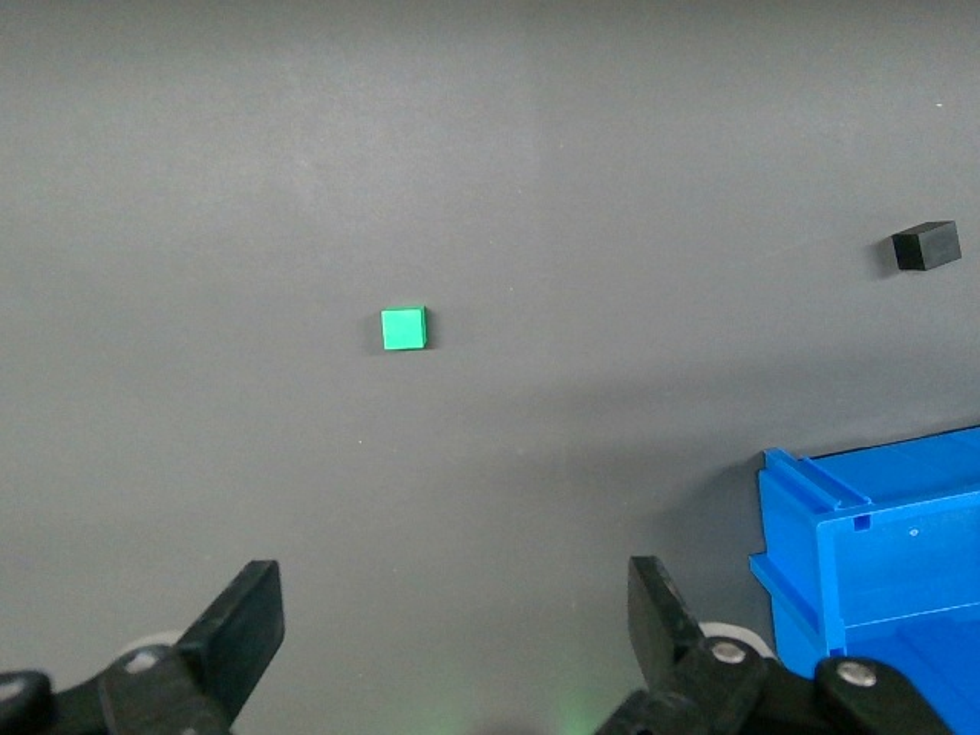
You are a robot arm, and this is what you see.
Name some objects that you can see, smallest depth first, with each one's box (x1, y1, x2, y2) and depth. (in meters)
1. black cube: [893, 220, 962, 271]; 0.537 m
2. green cube: [381, 306, 427, 351]; 0.553 m
3. blue plastic bin: [750, 429, 980, 733]; 0.621 m

